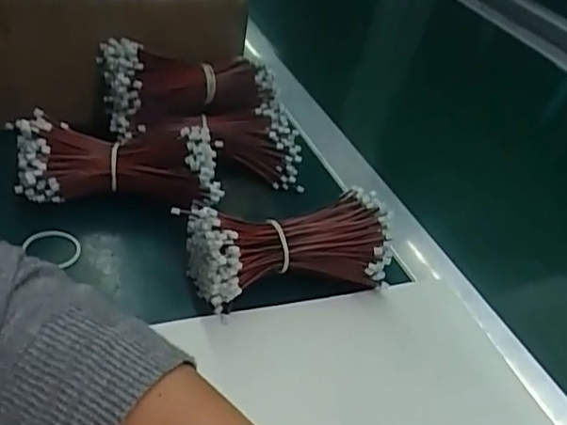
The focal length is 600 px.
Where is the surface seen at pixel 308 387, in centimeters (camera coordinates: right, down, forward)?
(1.6, 11.0, 37.5)

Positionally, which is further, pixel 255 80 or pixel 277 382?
pixel 255 80

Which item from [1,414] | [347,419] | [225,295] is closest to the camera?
[1,414]

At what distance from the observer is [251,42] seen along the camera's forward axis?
2.430 ft

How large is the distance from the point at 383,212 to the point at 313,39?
43.5cm

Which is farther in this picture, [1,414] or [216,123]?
[216,123]

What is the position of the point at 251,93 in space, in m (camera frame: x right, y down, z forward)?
(-0.024, -0.090, 0.450)

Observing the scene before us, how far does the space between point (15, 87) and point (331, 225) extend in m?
0.254

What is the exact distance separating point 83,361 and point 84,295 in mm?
41

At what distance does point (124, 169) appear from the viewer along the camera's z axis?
39.1 centimetres

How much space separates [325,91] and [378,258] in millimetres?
686

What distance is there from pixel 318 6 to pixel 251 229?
0.362 meters

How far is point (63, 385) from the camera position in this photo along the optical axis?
0.736ft

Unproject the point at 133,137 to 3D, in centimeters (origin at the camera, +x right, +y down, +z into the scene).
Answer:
(-10.7, -5.3, 42.6)

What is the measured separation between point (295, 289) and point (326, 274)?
2.2 centimetres

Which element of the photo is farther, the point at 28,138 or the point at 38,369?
the point at 28,138

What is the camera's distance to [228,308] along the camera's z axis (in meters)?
0.348

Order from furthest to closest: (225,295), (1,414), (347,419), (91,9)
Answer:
(91,9), (347,419), (225,295), (1,414)

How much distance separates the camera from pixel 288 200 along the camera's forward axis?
0.465 metres

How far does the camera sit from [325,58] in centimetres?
85.3

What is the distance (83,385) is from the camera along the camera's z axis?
0.224 metres

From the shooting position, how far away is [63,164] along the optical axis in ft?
1.271

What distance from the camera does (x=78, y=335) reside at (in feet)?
0.774
